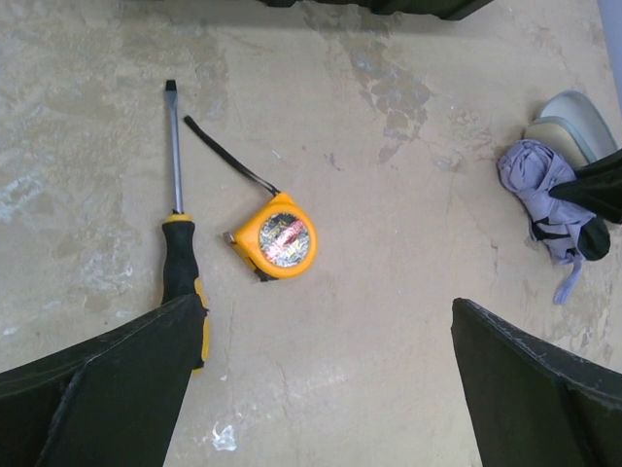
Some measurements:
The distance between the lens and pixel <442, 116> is 45.0cm.
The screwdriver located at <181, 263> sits 27.6cm from the camera.
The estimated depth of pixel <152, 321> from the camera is 11.5cm.
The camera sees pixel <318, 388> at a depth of 33.5cm.
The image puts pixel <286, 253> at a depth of 31.2cm.
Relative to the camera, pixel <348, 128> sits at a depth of 38.2cm.
